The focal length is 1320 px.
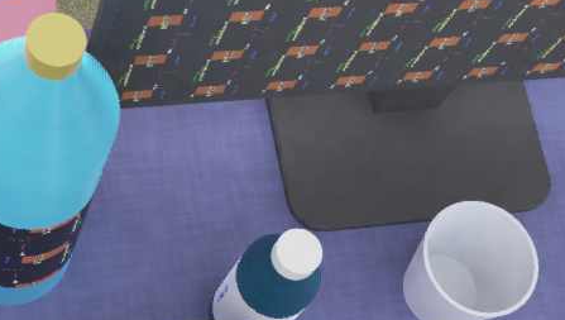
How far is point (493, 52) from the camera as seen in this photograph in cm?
94.9

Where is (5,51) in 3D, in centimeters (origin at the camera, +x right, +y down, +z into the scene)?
(-14.7, -5.8, 69.6)

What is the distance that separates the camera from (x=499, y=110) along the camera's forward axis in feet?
3.516

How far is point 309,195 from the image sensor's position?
99.6 cm

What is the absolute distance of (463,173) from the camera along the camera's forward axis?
1.039 metres

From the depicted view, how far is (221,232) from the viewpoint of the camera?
0.976 m

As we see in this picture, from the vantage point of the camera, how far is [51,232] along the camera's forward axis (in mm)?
788

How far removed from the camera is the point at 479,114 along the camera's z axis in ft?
3.494

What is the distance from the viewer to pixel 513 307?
3.049 ft

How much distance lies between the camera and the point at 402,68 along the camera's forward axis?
0.944 meters
